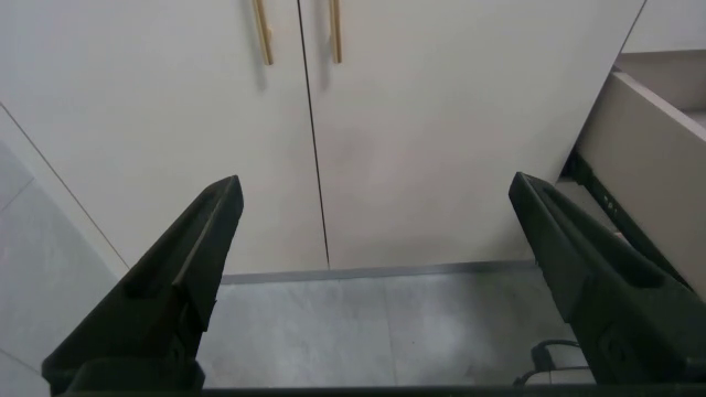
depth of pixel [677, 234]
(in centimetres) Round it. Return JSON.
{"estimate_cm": 43}
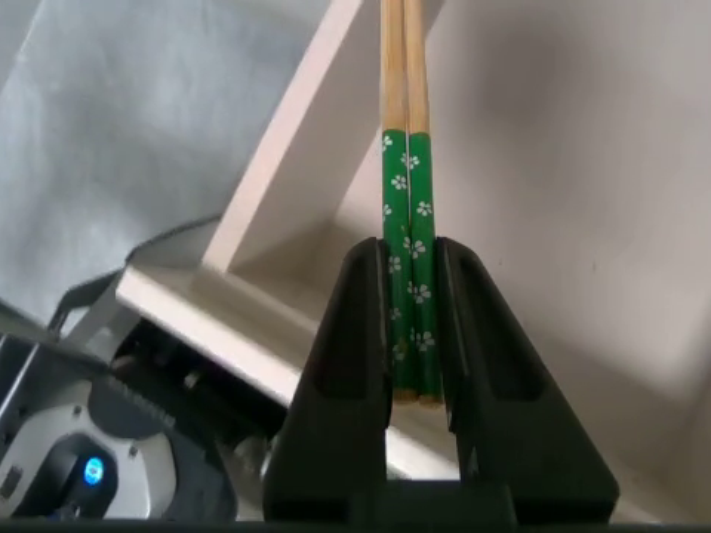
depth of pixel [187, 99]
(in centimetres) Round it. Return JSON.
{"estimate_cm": 88}
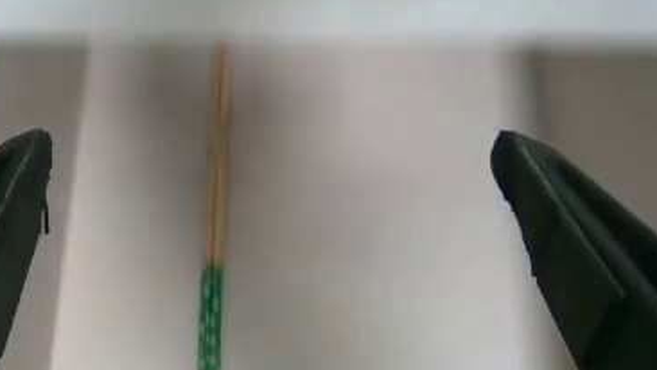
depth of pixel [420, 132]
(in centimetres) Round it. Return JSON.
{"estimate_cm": 41}
